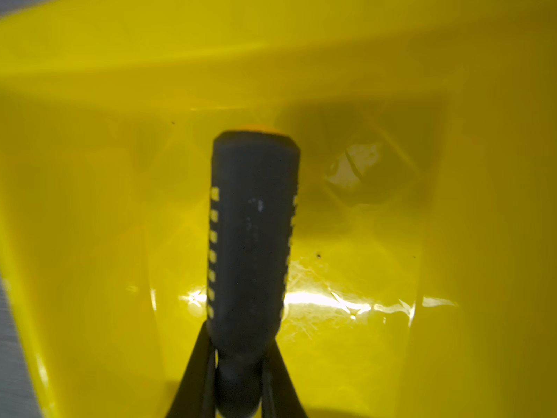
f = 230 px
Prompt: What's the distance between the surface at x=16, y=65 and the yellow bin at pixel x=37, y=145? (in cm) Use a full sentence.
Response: Taking depth into account, the surface at x=16, y=65 and the yellow bin at pixel x=37, y=145 are 2.7 cm apart.

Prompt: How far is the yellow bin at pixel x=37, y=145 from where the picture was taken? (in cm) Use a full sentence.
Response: The yellow bin at pixel x=37, y=145 sits 7.9 cm from the camera.

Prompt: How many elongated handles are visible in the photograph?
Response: There is one elongated handle visible.

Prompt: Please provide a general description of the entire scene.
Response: The view looks down into a bright yellow container with smooth, shiny surfaces that reflect the light. A dark grey handle with a row of yellow marks along its side extends up from the bottom edge of the image, where dark gripper parts are visible. Apart from the handle and a few tiny specks, the container appears empty.

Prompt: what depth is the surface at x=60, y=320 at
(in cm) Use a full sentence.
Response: The estimated depth of the surface at x=60, y=320 from the camera is 9.0 cm.

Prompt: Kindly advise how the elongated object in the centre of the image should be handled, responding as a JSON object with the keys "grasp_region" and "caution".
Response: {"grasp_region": "the thick, dark grey handle, gripped across its sides", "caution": "Hold it firmly so that it does not rotate or slip, and avoid striking the walls of the container."}

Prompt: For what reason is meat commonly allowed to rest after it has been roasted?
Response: Resting allows the juices to redistribute within the meat, so that fewer are lost when it is carved.

